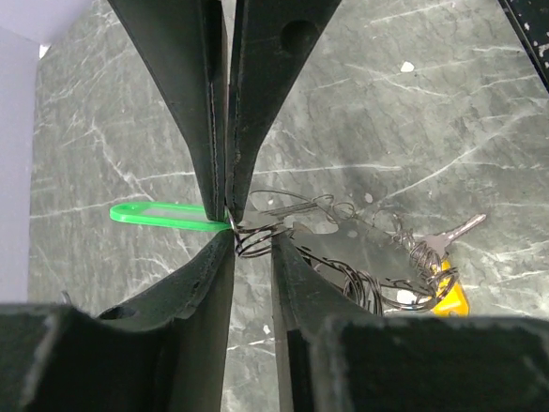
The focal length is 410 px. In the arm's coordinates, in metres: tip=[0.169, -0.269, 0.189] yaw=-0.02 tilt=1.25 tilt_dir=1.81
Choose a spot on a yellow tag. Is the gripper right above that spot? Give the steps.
Yellow tag: at (453, 306)
Going straight down, the gripper lands at: (413, 268)
Gap right in the picture ≈ 0.023 m
Gap up in the picture ≈ -0.025 m
Picture right, in the arm's axes = (cos(yaw), sin(yaw)) = (cos(-0.02), sin(-0.02)) = (1.000, -0.020)
Picture up, in the arm's axes = (-sin(yaw), cos(yaw)) = (0.020, 1.000)
Move = gap right × picture right + gap up × picture up = 0.023 × (1.000, -0.020) + (-0.025) × (0.020, 1.000) = (0.022, -0.025) m
Target = tip + move = (0.169, -0.269) + (0.022, -0.025) = (0.191, -0.294) m
Distance to move = √(0.022² + (-0.025)²) = 0.033 m
Lined up (within 0.02 m)? 0.033 ≥ 0.02, so no
